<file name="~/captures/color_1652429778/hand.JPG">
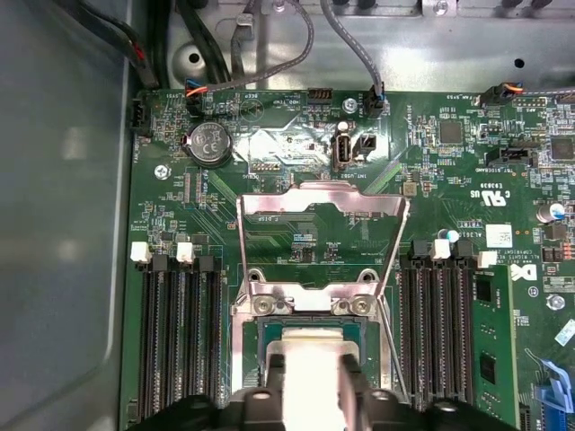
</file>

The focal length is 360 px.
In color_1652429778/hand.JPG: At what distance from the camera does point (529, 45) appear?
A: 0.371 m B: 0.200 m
B
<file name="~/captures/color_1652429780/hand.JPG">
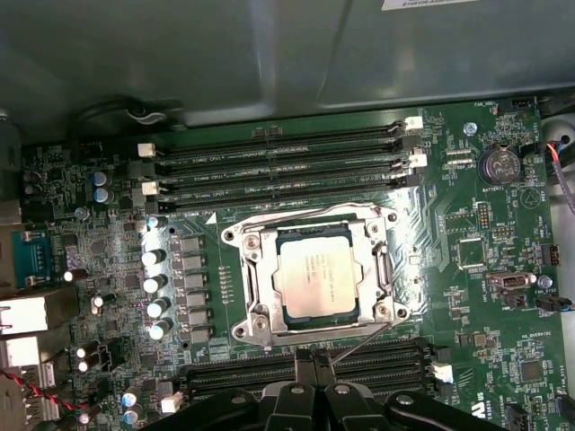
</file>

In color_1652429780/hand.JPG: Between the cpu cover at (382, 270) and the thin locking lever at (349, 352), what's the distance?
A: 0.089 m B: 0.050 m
B
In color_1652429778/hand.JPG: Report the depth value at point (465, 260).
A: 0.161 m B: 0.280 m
A
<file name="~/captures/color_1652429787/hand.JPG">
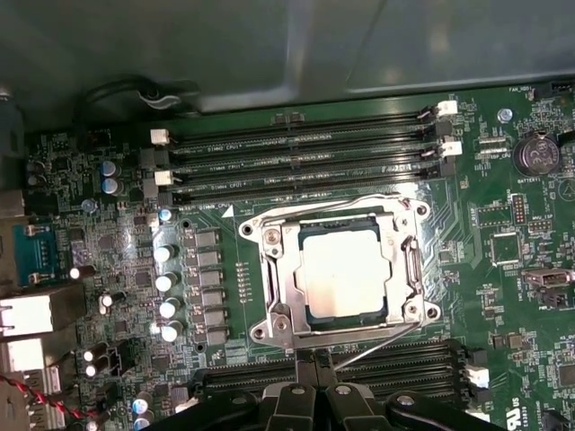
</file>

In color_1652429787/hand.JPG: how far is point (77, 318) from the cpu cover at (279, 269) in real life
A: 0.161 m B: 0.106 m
B
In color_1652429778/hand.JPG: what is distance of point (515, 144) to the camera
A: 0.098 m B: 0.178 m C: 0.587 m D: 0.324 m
B
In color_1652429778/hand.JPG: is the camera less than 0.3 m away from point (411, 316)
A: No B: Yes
B
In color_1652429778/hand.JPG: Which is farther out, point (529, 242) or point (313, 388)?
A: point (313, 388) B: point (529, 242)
B
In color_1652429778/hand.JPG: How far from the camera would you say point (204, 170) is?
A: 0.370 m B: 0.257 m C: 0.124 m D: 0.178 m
D
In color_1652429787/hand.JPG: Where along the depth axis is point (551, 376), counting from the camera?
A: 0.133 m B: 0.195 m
B
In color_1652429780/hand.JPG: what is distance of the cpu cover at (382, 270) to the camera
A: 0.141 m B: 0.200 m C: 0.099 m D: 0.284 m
B
